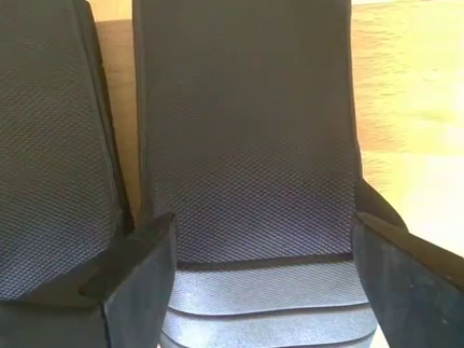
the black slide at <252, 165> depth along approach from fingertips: 2.0 centimetres.
